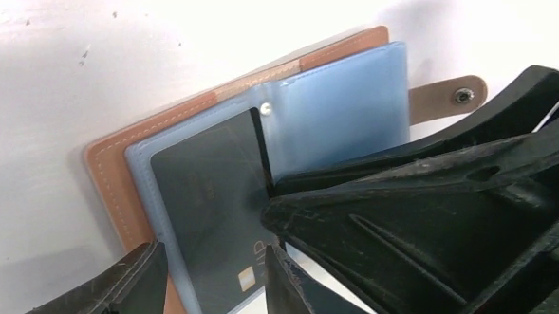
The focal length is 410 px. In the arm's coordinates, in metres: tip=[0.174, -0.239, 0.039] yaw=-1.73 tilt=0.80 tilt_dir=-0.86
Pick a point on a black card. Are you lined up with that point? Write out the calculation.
Black card: pixel (208, 168)
Where the gripper would land, going straight down: (185, 232)
Error right in the picture ≈ 0.011 m
Error up in the picture ≈ 0.025 m
Picture right, in the arm's axes = (cos(yaw), sin(yaw)) = (cos(-1.73), sin(-1.73)) = (-0.159, -0.987)
Picture up, in the arm's axes = (-sin(yaw), cos(yaw)) = (0.987, -0.159)
Move = error right × picture right + error up × picture up = 0.011 × (-0.159, -0.987) + 0.025 × (0.987, -0.159) = (0.023, -0.015) m
Target = tip + move = (0.174, -0.239) + (0.023, -0.015) = (0.197, -0.254) m
Length of the move = √(0.023² + (-0.015)²) = 0.027 m
Lined up (within 0.02 m)? 0.027 ≥ 0.02, so no
